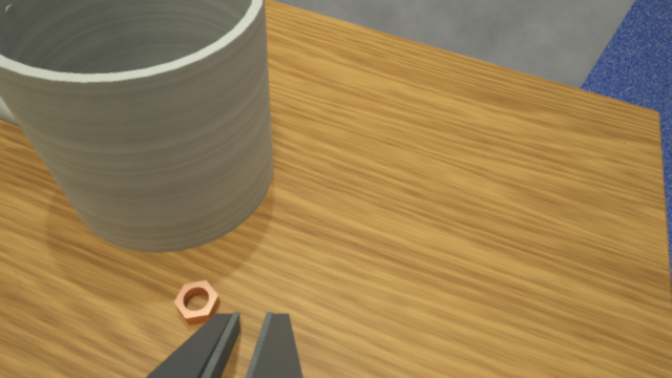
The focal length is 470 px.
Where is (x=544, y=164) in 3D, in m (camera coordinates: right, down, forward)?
(0.098, -0.012, 0.222)

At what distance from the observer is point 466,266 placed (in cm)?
18.6

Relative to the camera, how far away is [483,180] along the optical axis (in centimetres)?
21.3

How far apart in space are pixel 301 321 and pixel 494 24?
383mm

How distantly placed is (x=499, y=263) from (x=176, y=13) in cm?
16.2

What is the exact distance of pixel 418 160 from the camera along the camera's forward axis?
0.22 metres

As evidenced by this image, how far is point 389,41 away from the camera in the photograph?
0.27m

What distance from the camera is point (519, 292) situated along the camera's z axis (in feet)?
0.59

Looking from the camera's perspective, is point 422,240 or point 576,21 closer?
point 422,240

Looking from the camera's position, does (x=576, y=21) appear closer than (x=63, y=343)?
No

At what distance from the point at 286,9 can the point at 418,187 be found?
14.5cm

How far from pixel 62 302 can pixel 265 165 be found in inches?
3.39

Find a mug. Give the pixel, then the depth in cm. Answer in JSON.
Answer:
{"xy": [146, 126], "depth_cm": 12.8}

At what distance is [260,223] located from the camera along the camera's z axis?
0.19 meters

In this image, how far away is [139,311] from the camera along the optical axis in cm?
16.5

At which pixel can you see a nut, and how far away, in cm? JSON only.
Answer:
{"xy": [191, 293], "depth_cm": 16.7}

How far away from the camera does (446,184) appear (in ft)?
0.69

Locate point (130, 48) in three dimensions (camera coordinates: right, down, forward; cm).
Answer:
(-8.5, -5.8, 19.6)

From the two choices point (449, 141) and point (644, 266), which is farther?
point (449, 141)
